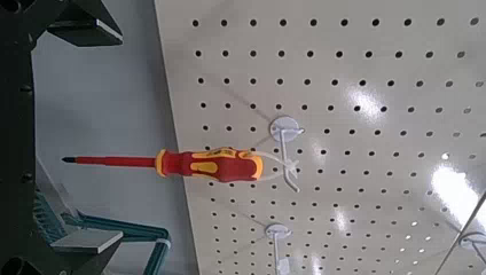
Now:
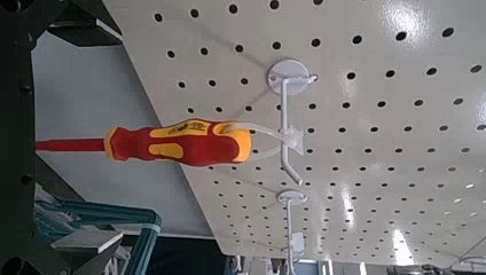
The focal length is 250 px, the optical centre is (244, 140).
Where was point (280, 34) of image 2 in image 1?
[282, 100]
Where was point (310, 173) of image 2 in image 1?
[294, 208]
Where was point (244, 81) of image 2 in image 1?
[253, 129]
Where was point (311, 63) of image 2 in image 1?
[300, 120]
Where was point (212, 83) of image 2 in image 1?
[229, 128]
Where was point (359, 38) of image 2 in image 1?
[332, 107]
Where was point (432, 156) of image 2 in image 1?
[385, 196]
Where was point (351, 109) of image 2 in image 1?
[326, 155]
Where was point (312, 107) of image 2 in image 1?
[299, 151]
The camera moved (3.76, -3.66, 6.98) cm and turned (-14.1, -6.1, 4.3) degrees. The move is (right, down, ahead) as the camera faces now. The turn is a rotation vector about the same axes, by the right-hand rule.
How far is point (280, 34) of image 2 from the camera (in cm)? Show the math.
Match in image 1: (282, 100)
Lens distortion: small
With the camera's turn undone = (282, 100) rotated by (14.1, 6.1, -4.3) degrees = (308, 27)
Parallax in x = 308 − 280 = 28 px
Pixels from centre = 308 − 244 = 64 px
Depth = (focal length × move right − pixels from centre × move ahead) ÷ parallax = (250 × 3.76 − 64 × 6.98) ÷ 28 = (940 − 446.72) ÷ 28 = 493.28 ÷ 28 = 17.6 cm
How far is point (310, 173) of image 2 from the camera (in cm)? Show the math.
Match in image 1: (294, 208)
Lens distortion: small
With the camera's turn undone = (294, 208) rotated by (14.1, 6.1, -4.3) degrees = (323, 141)
Parallax in y = 141 − 173 = -32 px
Pixels from centre = 141 − 140 = 1 px
Depth = (focal length × move down − pixels from centre × move ahead) ÷ parallax = (250 × (-3.66) − 1 × 6.98) ÷ (-32) = (-915 − 6.98) ÷ (-32) = -921.98 ÷ (-32) = 28.8 cm
